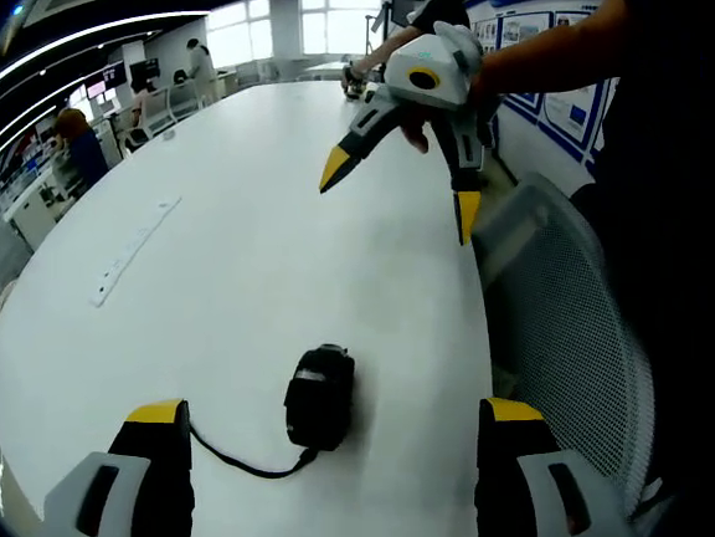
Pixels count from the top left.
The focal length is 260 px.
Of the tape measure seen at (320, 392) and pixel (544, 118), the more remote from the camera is pixel (544, 118).
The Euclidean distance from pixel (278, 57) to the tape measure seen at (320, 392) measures 5.598m.
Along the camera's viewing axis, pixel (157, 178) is 0.549m out.
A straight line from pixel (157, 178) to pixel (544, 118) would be 2.675m long.
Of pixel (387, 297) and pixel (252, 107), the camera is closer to pixel (387, 297).
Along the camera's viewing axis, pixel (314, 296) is 0.323m out.
